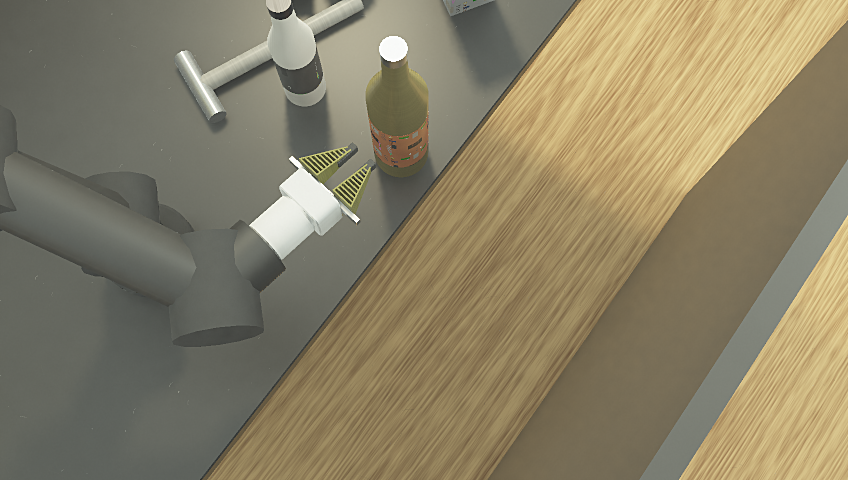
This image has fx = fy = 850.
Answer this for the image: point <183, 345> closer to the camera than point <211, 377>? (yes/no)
Yes
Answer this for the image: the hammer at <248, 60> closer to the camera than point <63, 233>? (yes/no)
No
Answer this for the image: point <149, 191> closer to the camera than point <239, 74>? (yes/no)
Yes
